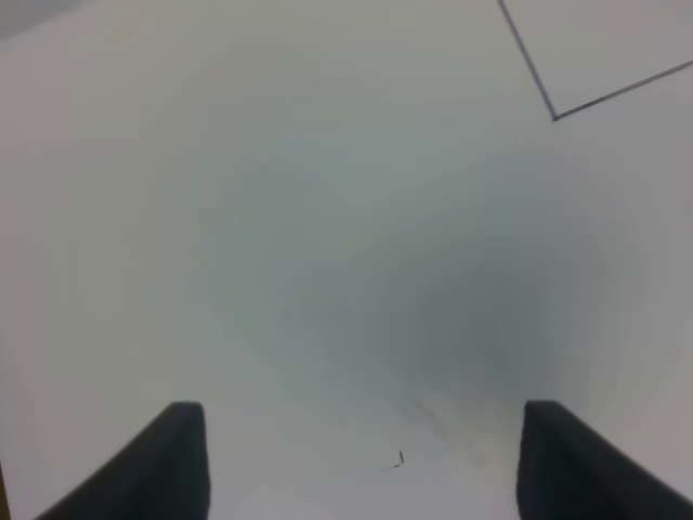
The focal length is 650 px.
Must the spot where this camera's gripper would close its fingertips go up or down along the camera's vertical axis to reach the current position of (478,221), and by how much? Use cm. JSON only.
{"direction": "up", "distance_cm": 5.9}

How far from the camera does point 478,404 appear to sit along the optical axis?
425mm

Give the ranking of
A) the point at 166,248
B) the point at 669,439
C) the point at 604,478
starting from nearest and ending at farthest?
the point at 604,478
the point at 669,439
the point at 166,248

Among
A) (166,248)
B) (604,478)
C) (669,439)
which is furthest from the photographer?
(166,248)

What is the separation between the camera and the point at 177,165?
50.0 cm

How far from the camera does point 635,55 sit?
0.425 meters

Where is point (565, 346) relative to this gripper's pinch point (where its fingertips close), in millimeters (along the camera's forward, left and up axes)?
(292, -131, -22)

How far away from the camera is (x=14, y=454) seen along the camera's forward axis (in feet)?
1.674

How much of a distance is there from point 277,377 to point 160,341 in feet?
0.314

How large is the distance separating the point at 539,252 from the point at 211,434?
0.260 m

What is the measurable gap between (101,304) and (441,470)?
0.919 ft

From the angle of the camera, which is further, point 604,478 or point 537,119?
point 537,119

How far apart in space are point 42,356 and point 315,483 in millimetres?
237

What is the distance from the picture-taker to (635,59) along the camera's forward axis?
42.5 centimetres

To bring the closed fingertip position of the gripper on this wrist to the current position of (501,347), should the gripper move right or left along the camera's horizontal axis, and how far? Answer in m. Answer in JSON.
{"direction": "right", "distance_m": 0.093}

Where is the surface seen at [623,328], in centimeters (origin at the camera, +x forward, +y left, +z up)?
(40.9, -16.7, -4.0)

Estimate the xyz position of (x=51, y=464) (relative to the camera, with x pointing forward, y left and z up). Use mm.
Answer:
(501, 227, -151)

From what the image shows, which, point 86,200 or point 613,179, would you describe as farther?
point 86,200

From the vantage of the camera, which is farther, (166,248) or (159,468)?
(166,248)

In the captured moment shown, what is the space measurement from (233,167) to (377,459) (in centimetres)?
23.3

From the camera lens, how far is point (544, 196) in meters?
0.430

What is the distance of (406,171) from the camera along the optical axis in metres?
0.455

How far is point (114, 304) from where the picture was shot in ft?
1.645

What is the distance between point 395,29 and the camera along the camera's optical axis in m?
0.468

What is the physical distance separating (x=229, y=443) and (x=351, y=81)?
271 mm

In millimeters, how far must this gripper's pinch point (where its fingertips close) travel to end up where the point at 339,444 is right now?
335

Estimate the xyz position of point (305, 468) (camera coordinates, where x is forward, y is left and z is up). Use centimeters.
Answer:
(45.0, 3.2, -13.9)
